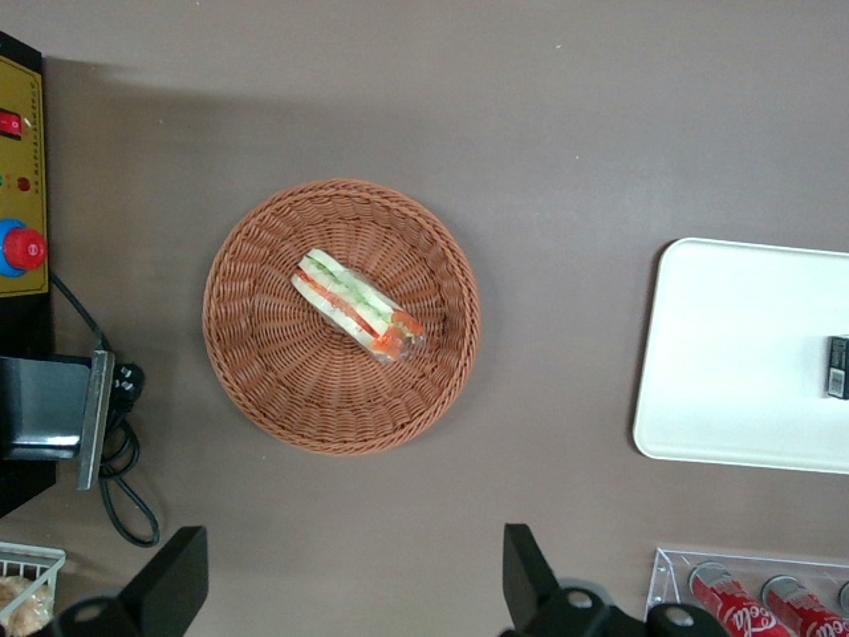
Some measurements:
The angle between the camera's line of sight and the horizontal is 83°.
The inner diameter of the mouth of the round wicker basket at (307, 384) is 27.4cm.
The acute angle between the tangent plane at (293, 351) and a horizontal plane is 2°.
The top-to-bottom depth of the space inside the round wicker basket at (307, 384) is 4.5cm.
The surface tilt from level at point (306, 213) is 57°.
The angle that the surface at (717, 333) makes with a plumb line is 90°.
